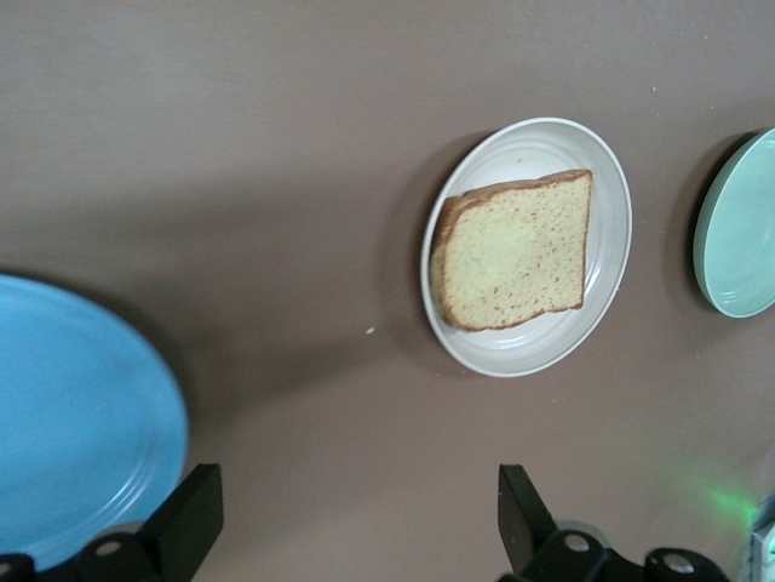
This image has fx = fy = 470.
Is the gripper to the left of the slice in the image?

yes

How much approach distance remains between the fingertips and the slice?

8.4 inches

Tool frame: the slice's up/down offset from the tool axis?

up 3.4 inches

